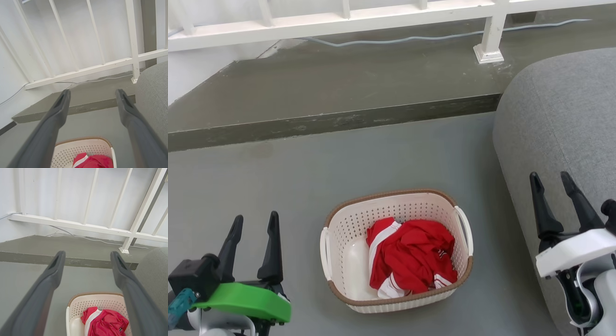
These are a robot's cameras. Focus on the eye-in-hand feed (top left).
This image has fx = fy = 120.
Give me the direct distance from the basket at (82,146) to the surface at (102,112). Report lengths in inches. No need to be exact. 12 in
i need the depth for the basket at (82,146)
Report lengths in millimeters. 473 mm
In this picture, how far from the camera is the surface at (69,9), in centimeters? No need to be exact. 83 cm
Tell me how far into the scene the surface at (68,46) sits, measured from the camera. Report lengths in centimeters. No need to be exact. 73 cm
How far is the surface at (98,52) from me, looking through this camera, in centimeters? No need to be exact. 96 cm
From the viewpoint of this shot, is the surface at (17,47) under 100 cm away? yes
